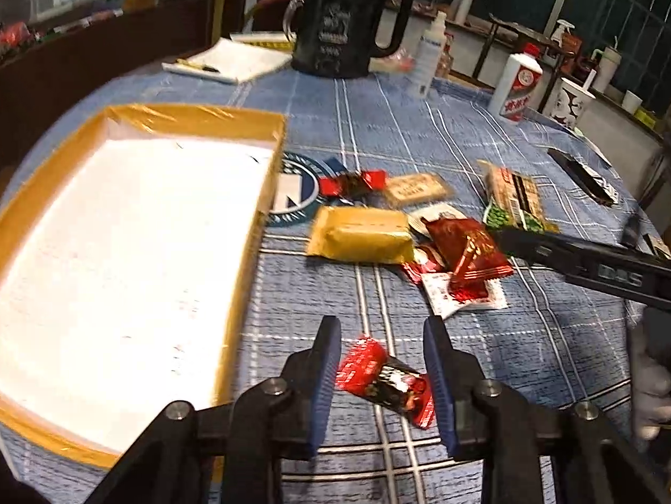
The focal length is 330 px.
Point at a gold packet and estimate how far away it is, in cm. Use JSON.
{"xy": [360, 234], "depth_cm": 22.6}
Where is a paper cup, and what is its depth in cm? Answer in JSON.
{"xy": [571, 104], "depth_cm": 59.9}
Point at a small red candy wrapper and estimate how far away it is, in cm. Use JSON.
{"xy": [386, 380], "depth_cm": 17.6}
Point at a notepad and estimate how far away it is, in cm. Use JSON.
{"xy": [229, 61], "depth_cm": 49.2}
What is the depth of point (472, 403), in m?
0.077
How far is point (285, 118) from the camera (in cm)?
29.2
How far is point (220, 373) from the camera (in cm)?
12.3
